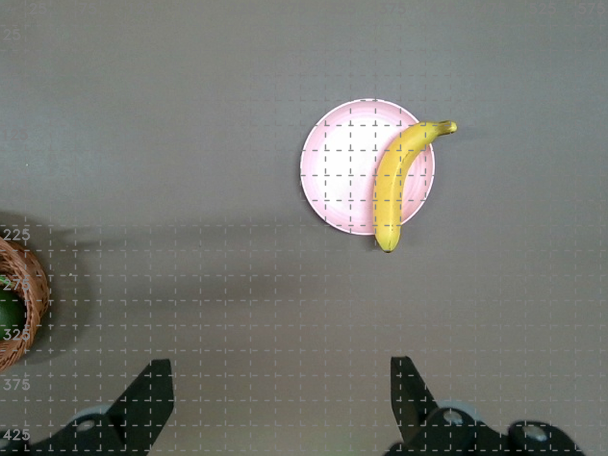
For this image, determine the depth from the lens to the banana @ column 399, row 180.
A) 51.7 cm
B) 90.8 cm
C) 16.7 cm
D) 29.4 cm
A) 51.7 cm
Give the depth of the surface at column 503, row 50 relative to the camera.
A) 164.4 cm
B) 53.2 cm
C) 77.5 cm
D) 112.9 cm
B) 53.2 cm
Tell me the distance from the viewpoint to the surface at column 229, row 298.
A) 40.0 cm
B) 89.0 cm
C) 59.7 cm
C) 59.7 cm
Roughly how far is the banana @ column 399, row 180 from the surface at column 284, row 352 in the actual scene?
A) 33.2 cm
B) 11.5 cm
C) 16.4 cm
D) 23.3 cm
A) 33.2 cm
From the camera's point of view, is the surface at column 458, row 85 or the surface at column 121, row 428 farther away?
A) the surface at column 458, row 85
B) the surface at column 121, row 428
A) the surface at column 458, row 85
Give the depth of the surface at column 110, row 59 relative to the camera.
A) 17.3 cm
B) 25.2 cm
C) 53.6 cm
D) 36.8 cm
C) 53.6 cm
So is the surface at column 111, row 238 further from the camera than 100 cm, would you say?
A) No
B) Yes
A) No
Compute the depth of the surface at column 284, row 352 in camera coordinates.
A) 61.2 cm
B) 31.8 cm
A) 61.2 cm
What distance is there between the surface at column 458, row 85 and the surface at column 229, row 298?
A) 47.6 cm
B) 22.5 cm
A) 47.6 cm
